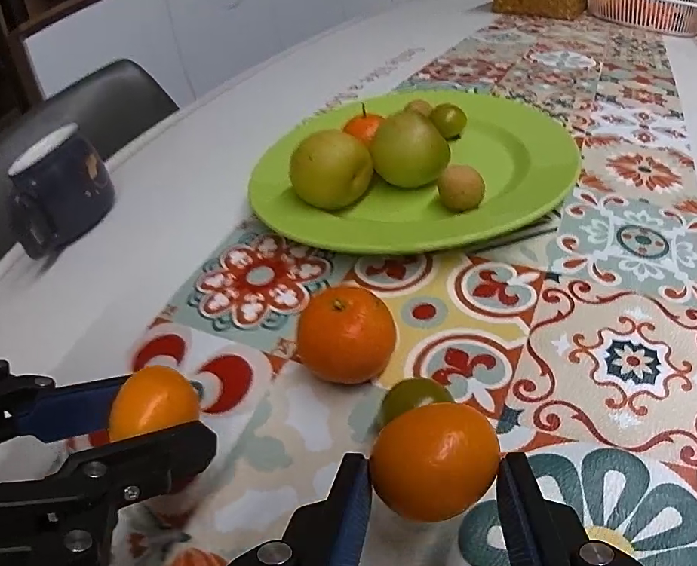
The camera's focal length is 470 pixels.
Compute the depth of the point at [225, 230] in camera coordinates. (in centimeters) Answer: Close to 31.4 cm.
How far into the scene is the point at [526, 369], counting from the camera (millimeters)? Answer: Roughly 184 mm.
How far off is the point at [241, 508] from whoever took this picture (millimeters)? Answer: Depth: 165 mm.
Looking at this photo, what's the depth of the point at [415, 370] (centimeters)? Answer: About 19.6 cm from the camera.
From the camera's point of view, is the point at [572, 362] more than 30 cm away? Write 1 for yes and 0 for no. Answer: 0
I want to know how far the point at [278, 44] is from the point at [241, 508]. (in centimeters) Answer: Best guess: 147.5 cm.
